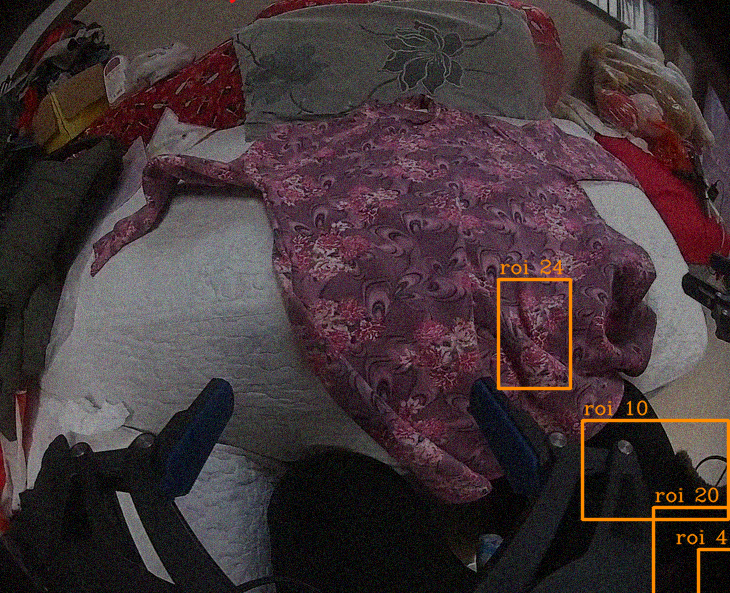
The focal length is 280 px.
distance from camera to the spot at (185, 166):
25.1cm
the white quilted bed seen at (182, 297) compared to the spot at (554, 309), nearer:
The spot at (554, 309)
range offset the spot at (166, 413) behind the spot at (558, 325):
3.2cm
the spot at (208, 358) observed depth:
22.3cm
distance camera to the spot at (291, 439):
21.9cm
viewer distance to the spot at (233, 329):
22.6cm
